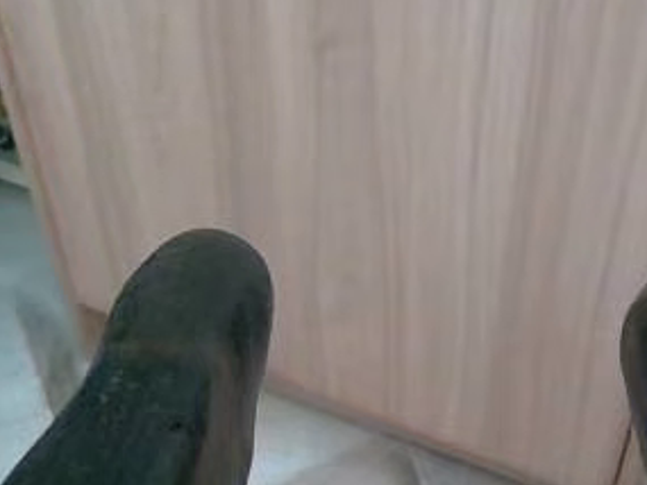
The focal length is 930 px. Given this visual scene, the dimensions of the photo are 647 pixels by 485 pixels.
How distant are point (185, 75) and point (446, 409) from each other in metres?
0.325

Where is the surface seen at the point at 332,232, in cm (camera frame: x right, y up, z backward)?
(0.7, 0.7, -68.1)

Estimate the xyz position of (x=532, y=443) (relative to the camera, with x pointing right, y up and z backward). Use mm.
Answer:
(162, -156, -705)

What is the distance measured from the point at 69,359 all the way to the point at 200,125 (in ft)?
1.261

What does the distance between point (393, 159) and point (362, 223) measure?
6.6cm

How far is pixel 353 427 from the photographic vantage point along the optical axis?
882 millimetres

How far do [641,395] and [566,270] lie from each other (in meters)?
0.509

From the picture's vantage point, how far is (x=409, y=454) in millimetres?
855

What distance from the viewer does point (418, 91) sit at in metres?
0.572

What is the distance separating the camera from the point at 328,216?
0.675 m

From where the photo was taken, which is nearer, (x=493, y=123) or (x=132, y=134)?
(x=493, y=123)

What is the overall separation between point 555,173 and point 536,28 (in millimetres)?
93

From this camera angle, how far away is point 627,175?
20.93 inches

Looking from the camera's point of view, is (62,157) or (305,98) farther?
(62,157)

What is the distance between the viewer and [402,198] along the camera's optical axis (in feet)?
2.060

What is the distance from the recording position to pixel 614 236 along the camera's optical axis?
55.9cm

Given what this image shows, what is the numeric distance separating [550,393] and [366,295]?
0.507ft

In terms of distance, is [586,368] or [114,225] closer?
[586,368]

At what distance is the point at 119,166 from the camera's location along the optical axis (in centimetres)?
76.1

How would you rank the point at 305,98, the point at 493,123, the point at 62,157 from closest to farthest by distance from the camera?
the point at 493,123 < the point at 305,98 < the point at 62,157

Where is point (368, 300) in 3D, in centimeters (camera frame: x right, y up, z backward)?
(3.5, -4.4, -70.2)

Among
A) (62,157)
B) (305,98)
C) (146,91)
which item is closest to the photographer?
(305,98)

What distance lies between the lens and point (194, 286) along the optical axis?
93mm
